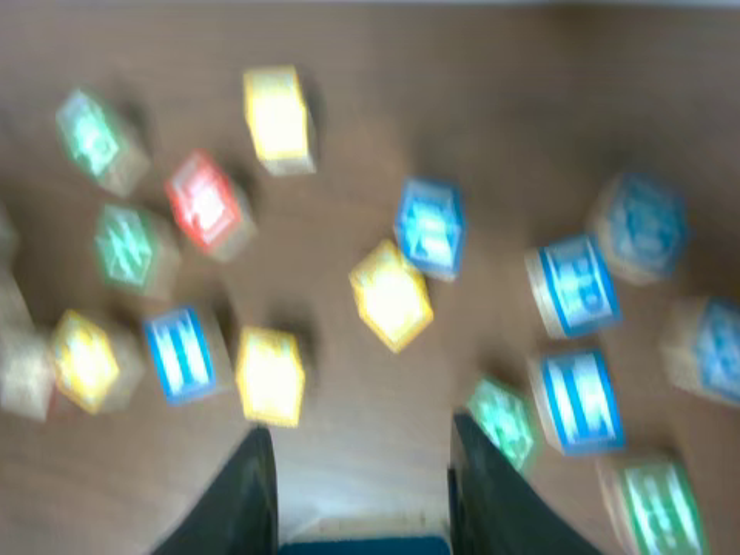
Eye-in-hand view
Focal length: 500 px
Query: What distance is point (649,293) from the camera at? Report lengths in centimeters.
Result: 28.0 cm
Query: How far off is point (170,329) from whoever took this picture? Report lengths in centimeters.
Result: 26.9 cm
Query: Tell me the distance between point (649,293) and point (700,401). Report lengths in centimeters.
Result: 6.1 cm
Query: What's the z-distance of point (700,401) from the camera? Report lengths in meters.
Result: 0.271 m
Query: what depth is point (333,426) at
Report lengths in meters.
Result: 0.284 m
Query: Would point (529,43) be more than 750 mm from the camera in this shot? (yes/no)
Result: no
